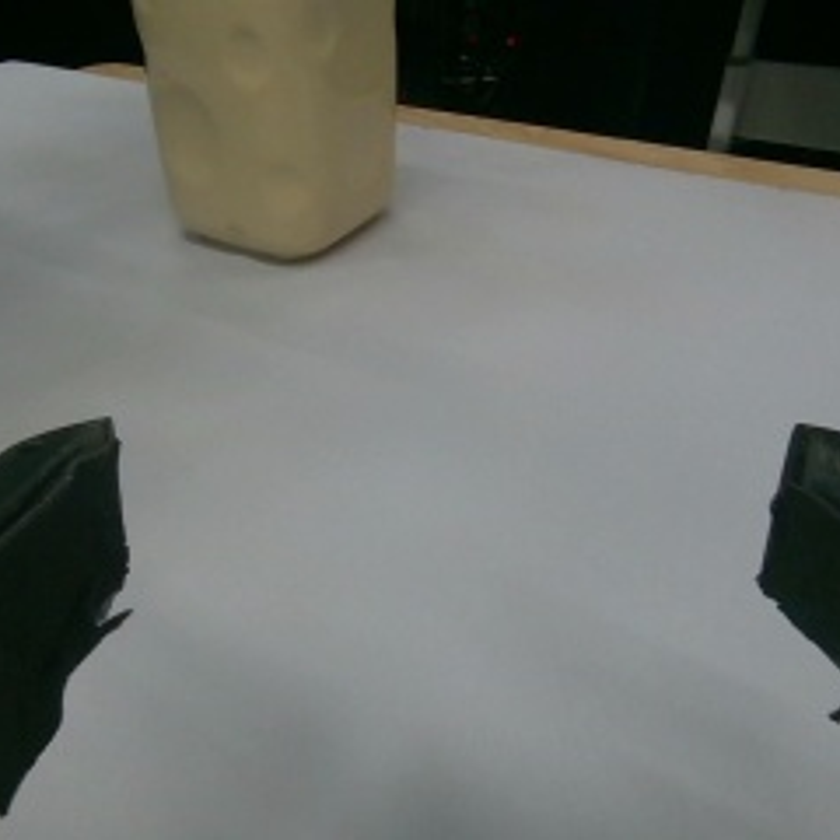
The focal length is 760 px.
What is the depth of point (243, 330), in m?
0.281
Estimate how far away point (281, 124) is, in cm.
28.0
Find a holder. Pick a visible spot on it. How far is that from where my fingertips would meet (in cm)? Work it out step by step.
Where the fingertips would meet: at (426, 463), depth: about 11.2 cm
Holder: at (271, 117), depth: about 27.8 cm
Forward = object depth - fingertip depth = 27.8 - 11.2 = 16.6 cm
Right of the fingertips: about -4.4 cm
Down from the fingertips: about -11.7 cm
Total distance = sqrt(forward^2 + right^2 + down^2) = sqrt(16.6^2 + (-4.4)^2 + (-11.7)^2) = 20.8 cm
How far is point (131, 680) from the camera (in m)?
0.166
